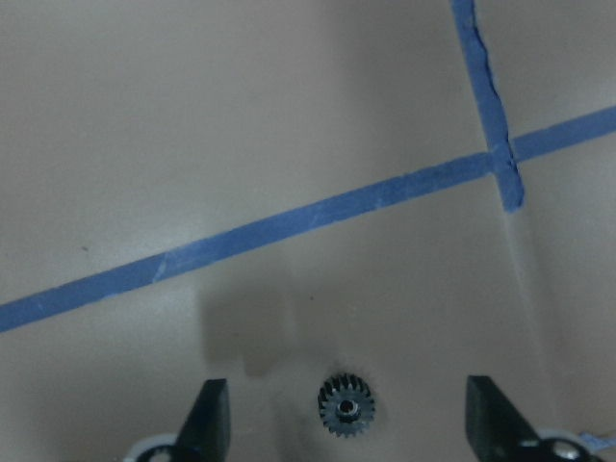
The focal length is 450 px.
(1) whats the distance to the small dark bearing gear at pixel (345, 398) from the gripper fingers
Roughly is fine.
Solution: 0.02 m
